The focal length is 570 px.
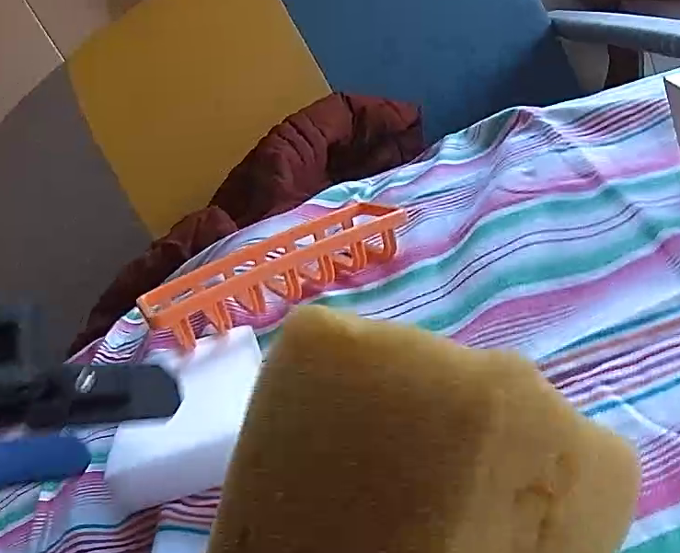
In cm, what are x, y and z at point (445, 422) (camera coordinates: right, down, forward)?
(1.6, 2.2, 8.4)

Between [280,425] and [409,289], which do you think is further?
[409,289]

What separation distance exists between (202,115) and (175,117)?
4.8cm

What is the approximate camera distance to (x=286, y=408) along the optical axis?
0.11 metres

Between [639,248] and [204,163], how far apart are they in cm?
78.4

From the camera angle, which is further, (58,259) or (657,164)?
(58,259)

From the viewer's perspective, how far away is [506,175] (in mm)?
290

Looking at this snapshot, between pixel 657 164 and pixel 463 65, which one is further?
pixel 463 65

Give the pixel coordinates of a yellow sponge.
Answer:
[417,545]

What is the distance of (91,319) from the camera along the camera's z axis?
0.69 metres

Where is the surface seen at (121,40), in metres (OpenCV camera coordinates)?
(-0.376, -0.427, 0.873)

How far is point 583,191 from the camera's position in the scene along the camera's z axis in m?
0.26

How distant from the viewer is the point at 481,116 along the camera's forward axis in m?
0.86

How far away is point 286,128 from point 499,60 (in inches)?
14.56

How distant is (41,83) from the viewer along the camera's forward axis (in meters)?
0.91

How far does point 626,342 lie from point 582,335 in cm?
1.6

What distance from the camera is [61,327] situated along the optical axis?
99.0cm

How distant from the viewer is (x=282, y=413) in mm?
107
